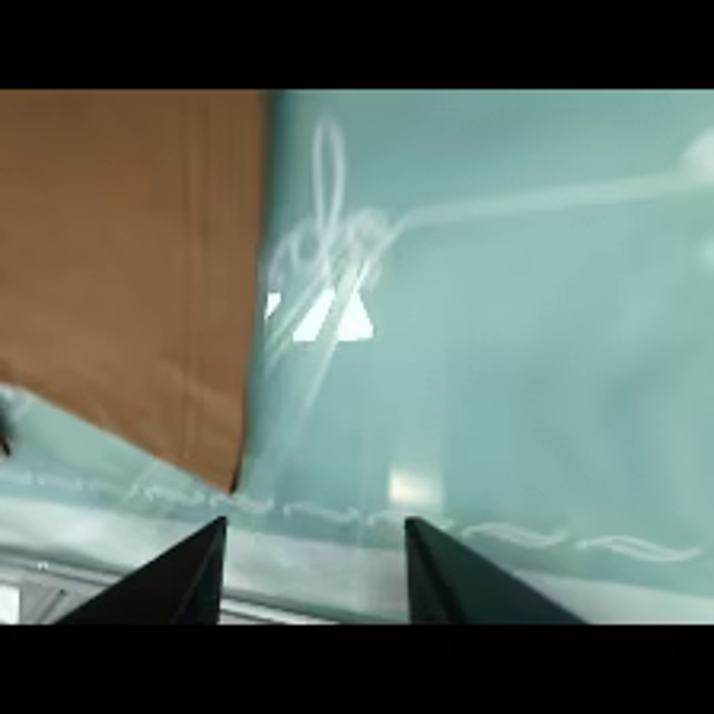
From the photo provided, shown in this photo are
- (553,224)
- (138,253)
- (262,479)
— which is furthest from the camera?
(262,479)

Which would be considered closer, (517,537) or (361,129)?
(361,129)

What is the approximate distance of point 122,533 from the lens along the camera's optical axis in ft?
1.352

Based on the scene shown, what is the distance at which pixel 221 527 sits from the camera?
0.187 m

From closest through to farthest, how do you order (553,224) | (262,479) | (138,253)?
(553,224) < (138,253) < (262,479)

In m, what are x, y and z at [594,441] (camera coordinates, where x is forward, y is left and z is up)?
(0.220, -0.086, -0.013)

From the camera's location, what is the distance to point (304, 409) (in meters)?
0.265

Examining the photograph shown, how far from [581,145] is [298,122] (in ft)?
0.225

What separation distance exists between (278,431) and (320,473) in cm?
2.5

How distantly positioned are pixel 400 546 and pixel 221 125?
0.606ft

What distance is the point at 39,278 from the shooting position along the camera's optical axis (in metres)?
0.273

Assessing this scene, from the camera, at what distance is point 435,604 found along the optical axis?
16.4cm

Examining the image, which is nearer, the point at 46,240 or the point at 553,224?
the point at 553,224

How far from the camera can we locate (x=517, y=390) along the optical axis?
217mm

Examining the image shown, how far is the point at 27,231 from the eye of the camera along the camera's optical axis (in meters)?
0.257

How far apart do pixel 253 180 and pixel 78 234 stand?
7.7 centimetres

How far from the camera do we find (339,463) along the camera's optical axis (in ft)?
0.918

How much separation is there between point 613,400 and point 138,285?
6.21 inches

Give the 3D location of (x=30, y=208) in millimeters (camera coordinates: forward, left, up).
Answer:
(248, 95, 64)

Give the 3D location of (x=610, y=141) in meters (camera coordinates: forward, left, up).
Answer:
(0.158, -0.065, 0.055)

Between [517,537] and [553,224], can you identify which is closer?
[553,224]

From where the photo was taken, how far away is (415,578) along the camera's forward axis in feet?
0.591

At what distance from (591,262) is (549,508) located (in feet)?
0.330
